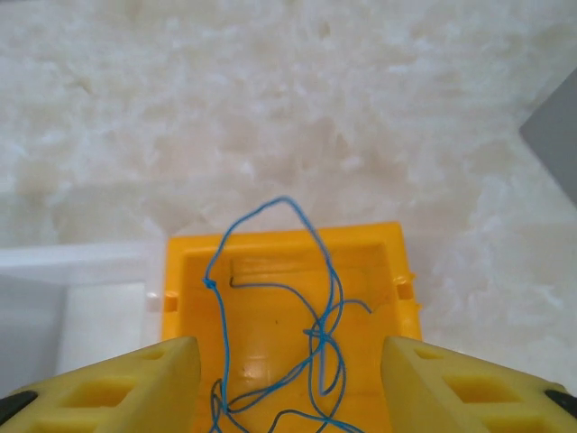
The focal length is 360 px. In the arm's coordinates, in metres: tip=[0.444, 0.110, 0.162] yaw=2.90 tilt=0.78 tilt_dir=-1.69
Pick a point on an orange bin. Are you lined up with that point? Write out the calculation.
Orange bin: at (361, 233)
Spot straight below the gripper: (316, 345)
Gap right in the picture ≈ 0.028 m
Gap up in the picture ≈ 0.055 m
Picture right, in the arm's axes = (cos(yaw), sin(yaw)) = (cos(2.90), sin(2.90)) = (-0.971, 0.239)
Picture up, in the arm's axes = (-sin(yaw), cos(yaw)) = (-0.239, -0.971)
Move = gap right * picture right + gap up * picture up = 0.028 * (-0.971, 0.239) + 0.055 * (-0.239, -0.971) = (-0.040, -0.047) m
Goal = tip + move = (0.444, 0.110) + (-0.040, -0.047) = (0.404, 0.063) m
Length of the move = sqrt((-0.040)^2 + (-0.047)^2) = 0.062 m
Lined up (within 0.02 m)? 0.062 >= 0.02, so no
